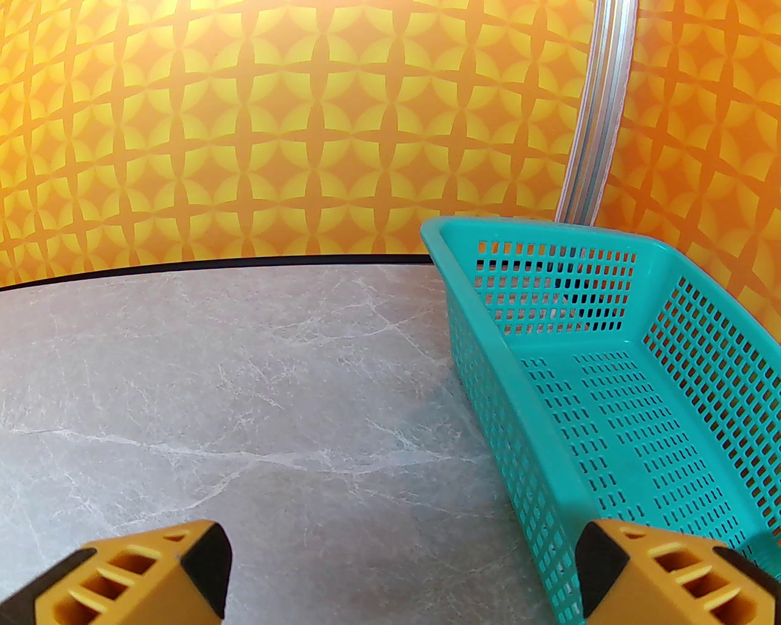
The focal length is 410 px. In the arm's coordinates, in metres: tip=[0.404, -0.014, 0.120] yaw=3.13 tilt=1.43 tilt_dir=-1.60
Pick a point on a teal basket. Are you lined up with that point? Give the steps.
Teal basket: at (622, 387)
Going straight down, the gripper lands: below the image
Offset right in the image ≈ 0.204 m
Offset up in the image ≈ 0.170 m
Image right, in the arm's axes = (cos(yaw), sin(yaw)) = (cos(3.13), sin(3.13)) = (-1.000, 0.012)
Image up, in the arm's axes = (-sin(yaw), cos(yaw)) = (-0.012, -1.000)
Move = offset right * image right + offset up * image up = 0.204 * (-1.000, 0.012) + 0.170 * (-0.012, -1.000) = (-0.206, -0.168) m
Goal = tip + move = (0.404, -0.014) + (-0.206, -0.168) = (0.198, -0.182) m
Length of the move = sqrt((-0.206)^2 + (-0.168)^2) = 0.266 m
Lined up (within 0.02 m)? 0.266 >= 0.02, so no
